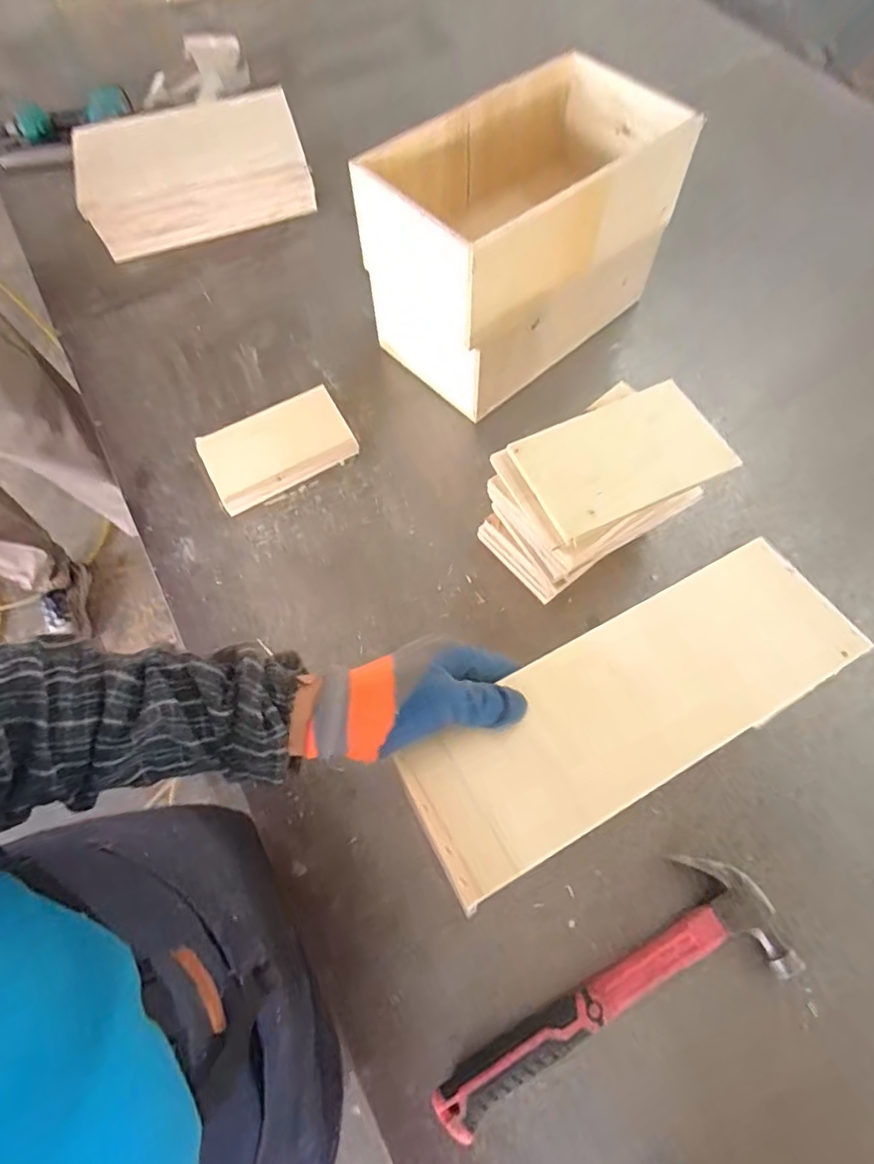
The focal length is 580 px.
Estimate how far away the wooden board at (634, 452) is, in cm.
54.1
